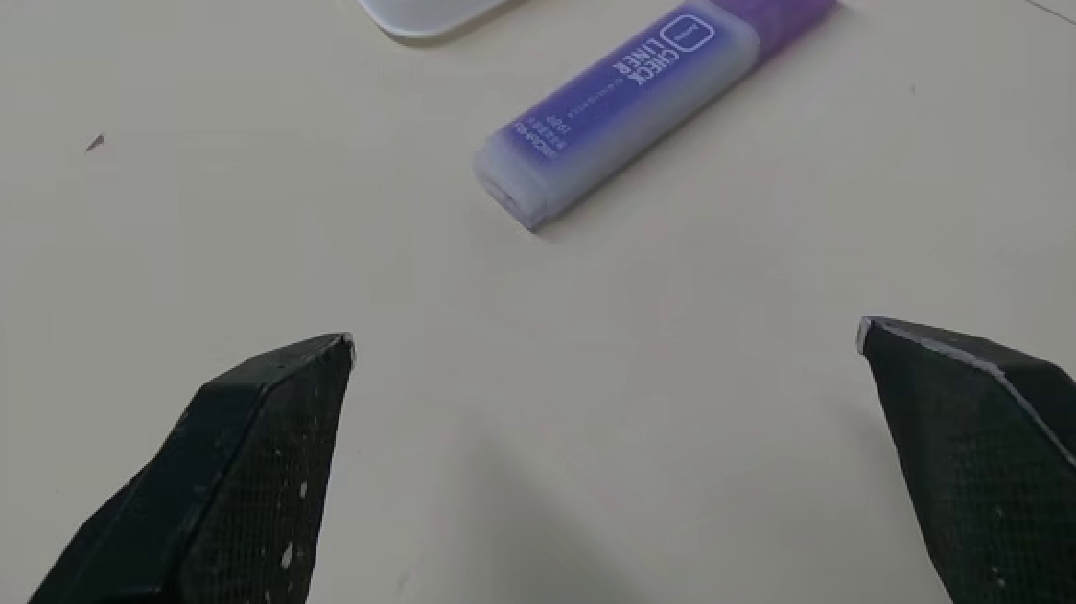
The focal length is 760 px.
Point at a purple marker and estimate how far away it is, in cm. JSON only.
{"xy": [539, 163], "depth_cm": 18.1}
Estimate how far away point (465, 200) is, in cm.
19.1
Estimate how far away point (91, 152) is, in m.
0.215
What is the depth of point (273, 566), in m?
0.073
